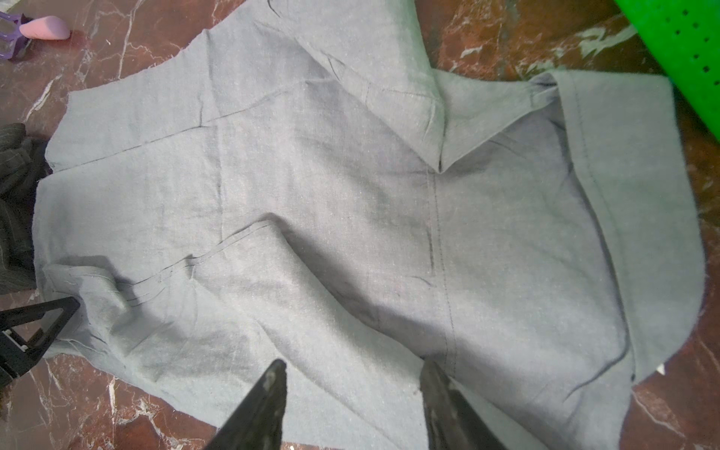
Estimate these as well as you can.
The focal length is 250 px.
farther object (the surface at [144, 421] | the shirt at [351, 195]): The surface at [144, 421]
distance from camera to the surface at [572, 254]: 0.146 m
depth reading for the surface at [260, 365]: 0.217 m
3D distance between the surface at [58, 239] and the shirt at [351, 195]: 0.434 m
